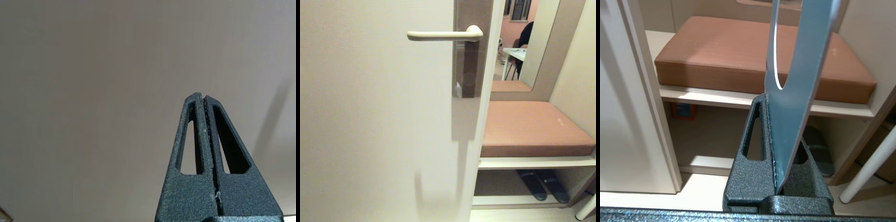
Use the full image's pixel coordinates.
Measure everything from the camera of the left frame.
1. I need to know which of the door at column 110, row 67 and the surface at column 106, row 8 is farther from the camera. Answer in a sentence.
Between the door at column 110, row 67 and the surface at column 106, row 8, the object deeper in the scene is the door at column 110, row 67.
2. In this picture, how far from the camera is the surface at column 273, row 150, in cm? Answer in a sentence.
Measured from the camera, the surface at column 273, row 150 is 53.2cm away.
3. Given the surface at column 102, row 156 and the surface at column 113, row 32, return the one farther from the camera. Answer in a sentence.
In this photo, of the surface at column 102, row 156 and the surface at column 113, row 32, the more distant one is the surface at column 102, row 156.
4. Where along the depth axis is the surface at column 196, row 27, counting from the camera, in cm? Answer in a sentence.
Judging by eye, the surface at column 196, row 27 is 36.5cm from the camera.
5. What is the true 3D distance from the door at column 110, row 67 to the surface at column 196, row 27, in cm? Answer in a sentence.
Taking depth into account, the door at column 110, row 67 and the surface at column 196, row 27 are 16.0cm apart.
6. depth of the surface at column 70, row 25
Answer in cm. Answer in a sentence.
Along the camera's viewing axis, the surface at column 70, row 25 is 38.4cm out.
